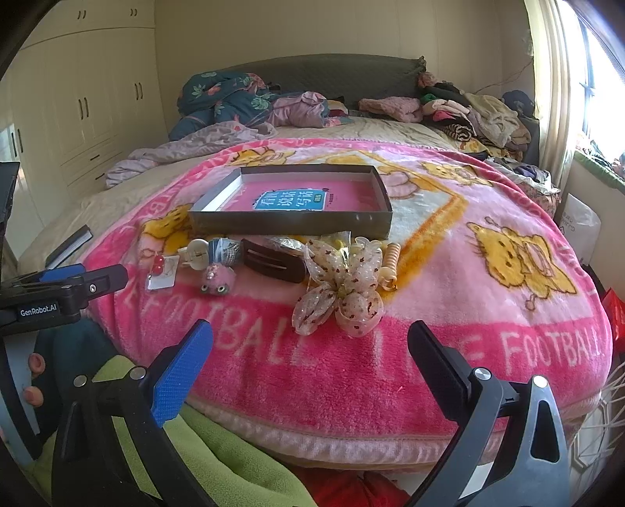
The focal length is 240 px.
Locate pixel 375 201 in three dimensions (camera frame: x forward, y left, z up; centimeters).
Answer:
(41.3, -11.8, 10.0)

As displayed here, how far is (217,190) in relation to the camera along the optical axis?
1.386 ft

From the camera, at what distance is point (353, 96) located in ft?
5.65

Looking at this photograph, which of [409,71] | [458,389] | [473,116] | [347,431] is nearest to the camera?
[458,389]

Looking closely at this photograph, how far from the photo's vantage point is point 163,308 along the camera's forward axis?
254 mm

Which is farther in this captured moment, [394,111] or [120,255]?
[394,111]

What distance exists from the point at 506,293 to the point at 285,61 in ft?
7.87

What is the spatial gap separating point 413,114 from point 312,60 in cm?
104.9

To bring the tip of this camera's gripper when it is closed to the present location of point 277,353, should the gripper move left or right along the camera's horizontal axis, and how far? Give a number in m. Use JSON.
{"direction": "left", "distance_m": 0.031}

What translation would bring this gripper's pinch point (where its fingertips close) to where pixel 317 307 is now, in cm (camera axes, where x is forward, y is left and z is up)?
(9.7, -0.6, -1.3)

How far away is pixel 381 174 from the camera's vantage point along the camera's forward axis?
53.7 centimetres

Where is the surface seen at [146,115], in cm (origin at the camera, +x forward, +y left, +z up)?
(193.3, 189.0, 163.3)

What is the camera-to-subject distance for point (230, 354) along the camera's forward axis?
0.709 feet

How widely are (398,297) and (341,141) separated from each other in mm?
752

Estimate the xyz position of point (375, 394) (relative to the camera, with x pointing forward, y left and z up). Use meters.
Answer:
(0.179, -0.057, -0.121)

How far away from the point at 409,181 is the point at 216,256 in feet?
1.43

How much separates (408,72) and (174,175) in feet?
6.67

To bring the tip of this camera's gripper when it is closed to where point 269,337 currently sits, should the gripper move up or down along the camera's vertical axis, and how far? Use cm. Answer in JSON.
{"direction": "down", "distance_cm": 4.3}

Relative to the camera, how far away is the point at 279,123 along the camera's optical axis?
1.32 meters

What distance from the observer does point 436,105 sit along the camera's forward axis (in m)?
1.28

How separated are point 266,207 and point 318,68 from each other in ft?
6.67

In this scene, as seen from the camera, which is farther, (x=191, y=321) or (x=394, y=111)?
(x=394, y=111)

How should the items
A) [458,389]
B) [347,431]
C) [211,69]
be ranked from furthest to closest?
[211,69], [347,431], [458,389]

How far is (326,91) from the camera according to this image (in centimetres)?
175.5

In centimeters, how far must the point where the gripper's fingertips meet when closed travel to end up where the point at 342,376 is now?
9.8

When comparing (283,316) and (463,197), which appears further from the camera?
(463,197)

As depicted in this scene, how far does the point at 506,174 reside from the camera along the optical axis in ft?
3.17
